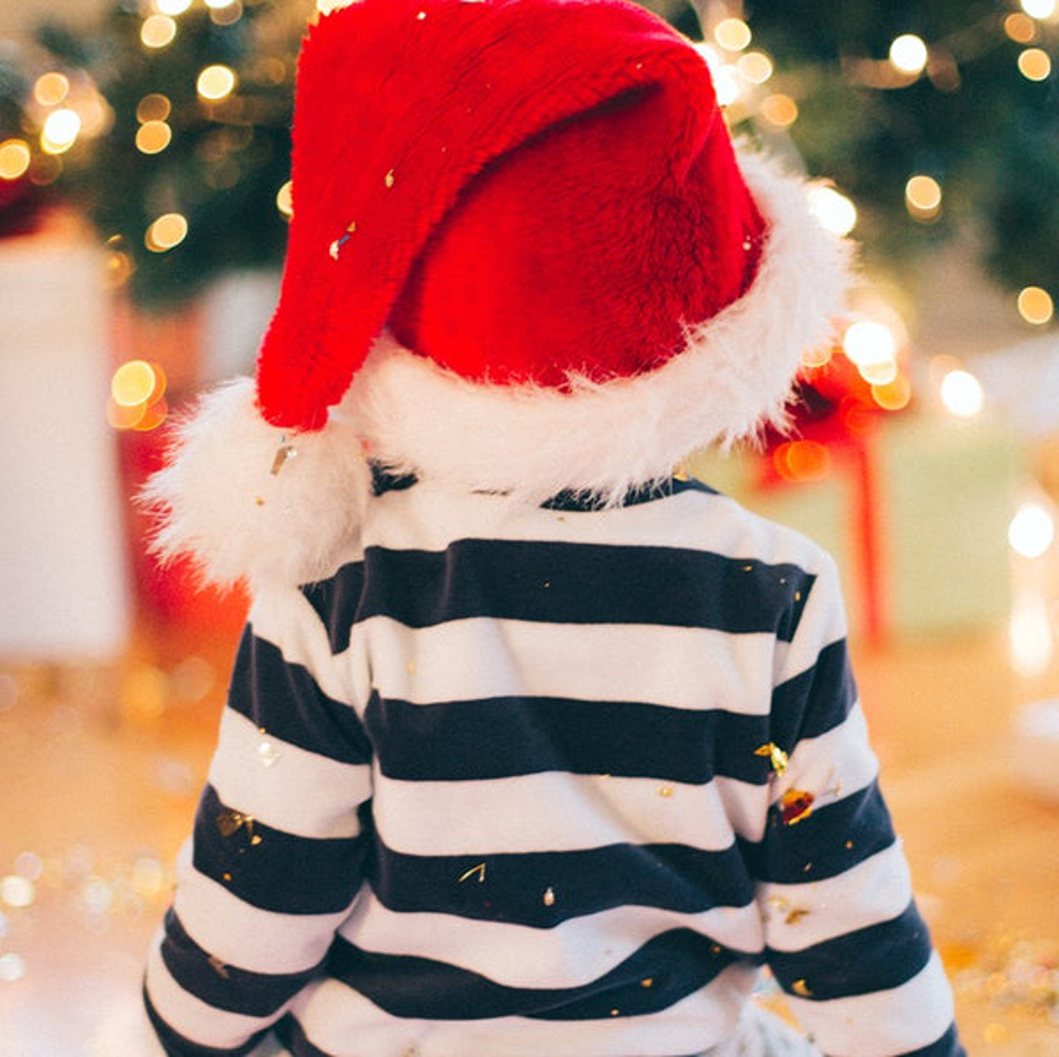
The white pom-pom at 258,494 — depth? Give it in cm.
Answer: approximately 86.1 cm
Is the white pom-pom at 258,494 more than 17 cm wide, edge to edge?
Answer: nope
